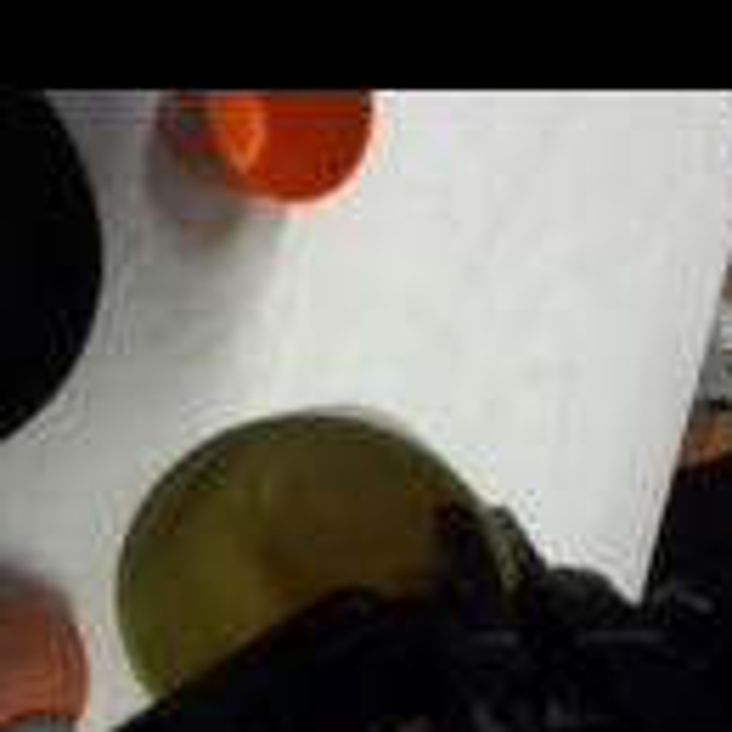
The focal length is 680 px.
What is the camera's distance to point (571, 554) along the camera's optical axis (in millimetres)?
571

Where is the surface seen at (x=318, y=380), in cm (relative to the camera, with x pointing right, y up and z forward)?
(-2.9, -0.9, 41.2)

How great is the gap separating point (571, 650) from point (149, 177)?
12.37 inches

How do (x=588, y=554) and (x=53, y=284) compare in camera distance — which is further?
(x=588, y=554)

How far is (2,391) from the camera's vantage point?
28.0 cm

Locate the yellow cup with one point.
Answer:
[267,554]

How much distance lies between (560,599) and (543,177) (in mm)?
430

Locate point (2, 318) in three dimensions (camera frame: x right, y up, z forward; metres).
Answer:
(-0.159, 0.020, 0.304)

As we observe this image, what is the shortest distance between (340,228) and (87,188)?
0.548 ft

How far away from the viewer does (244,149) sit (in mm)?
367

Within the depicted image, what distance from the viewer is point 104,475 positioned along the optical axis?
13.69 inches

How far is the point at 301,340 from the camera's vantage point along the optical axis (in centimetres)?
40.2

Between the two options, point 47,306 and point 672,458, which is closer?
point 47,306

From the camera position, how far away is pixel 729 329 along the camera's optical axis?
3.481ft

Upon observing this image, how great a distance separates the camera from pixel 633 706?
0.078 metres

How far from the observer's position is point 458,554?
11.8 centimetres

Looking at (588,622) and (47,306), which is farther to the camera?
(47,306)

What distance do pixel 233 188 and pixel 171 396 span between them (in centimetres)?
11.5
